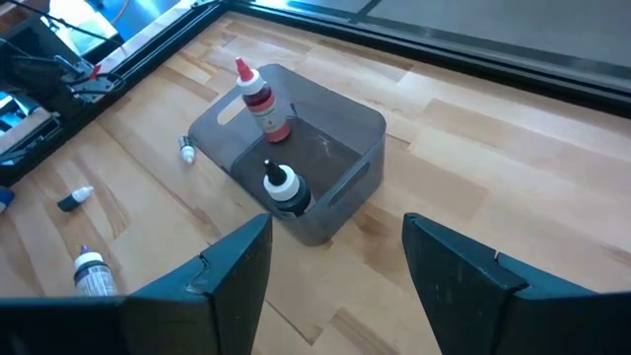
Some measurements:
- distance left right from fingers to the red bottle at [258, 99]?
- 7.5 cm left
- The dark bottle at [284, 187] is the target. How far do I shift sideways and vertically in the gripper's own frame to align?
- 3.5 cm left, 4.5 cm down
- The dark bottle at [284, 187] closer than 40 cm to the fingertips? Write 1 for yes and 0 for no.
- 1
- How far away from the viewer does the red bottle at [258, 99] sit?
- 36.5 cm
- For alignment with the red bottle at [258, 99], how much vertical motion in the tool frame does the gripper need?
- 0.9 cm up
